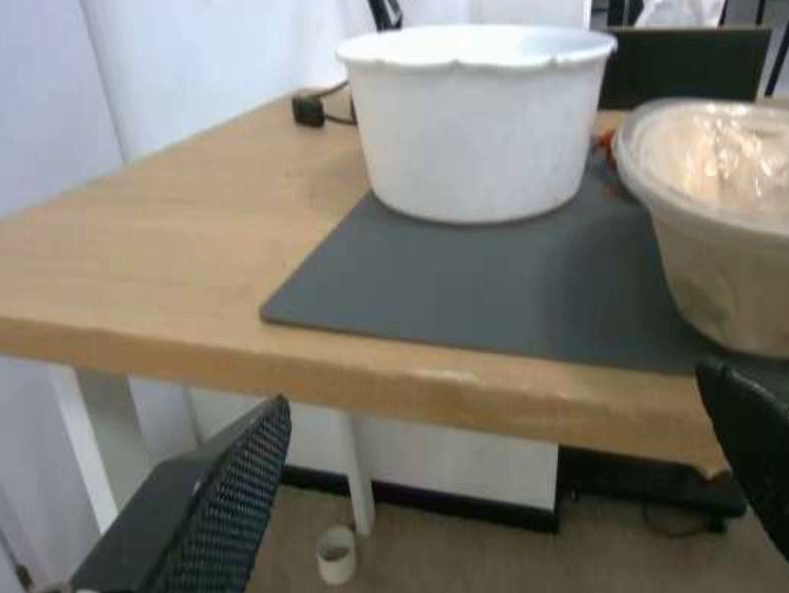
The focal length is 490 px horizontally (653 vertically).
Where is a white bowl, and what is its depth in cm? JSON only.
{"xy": [473, 111], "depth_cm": 32.3}
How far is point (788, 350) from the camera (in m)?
0.224
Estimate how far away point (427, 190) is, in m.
0.359
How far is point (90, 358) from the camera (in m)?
0.282
